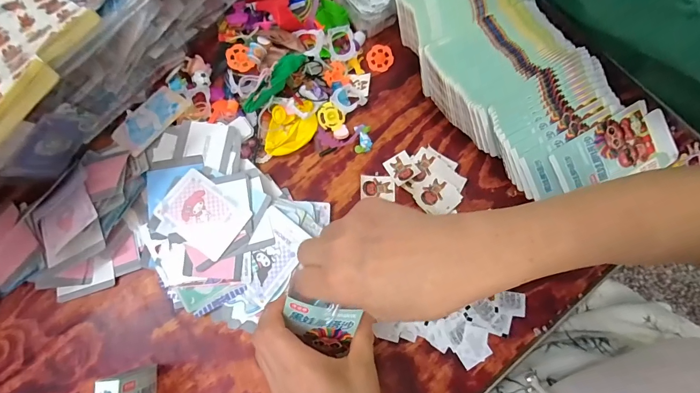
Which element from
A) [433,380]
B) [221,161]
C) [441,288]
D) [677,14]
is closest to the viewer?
[441,288]

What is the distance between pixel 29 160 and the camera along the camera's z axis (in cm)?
37.5

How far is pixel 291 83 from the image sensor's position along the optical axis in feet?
1.40

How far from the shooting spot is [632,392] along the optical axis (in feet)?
0.74

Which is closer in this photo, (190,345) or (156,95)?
(190,345)

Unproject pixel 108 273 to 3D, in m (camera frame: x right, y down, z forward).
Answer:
(-0.266, 0.085, 0.392)

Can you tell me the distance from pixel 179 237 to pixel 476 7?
0.40m

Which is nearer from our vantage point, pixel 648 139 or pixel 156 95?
pixel 648 139

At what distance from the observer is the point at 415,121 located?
0.42 meters

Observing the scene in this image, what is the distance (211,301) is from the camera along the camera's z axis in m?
0.37

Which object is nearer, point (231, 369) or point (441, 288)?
point (441, 288)

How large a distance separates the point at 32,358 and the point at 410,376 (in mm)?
397

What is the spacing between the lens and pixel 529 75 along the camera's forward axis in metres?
0.37

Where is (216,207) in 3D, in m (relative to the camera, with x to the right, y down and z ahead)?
(-0.143, 0.012, 0.381)

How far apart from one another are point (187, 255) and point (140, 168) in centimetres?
11.3

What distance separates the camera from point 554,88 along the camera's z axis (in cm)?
37.7

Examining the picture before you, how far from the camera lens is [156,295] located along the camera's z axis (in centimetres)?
39.2

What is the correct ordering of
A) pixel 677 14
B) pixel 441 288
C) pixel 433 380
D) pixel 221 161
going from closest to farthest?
pixel 441 288, pixel 677 14, pixel 433 380, pixel 221 161

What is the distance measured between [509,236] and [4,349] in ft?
1.68

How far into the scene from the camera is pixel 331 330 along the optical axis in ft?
0.99

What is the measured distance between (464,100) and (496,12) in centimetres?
10.0

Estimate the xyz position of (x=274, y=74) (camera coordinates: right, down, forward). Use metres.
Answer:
(-0.084, -0.136, 0.397)

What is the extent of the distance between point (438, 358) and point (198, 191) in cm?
30.6
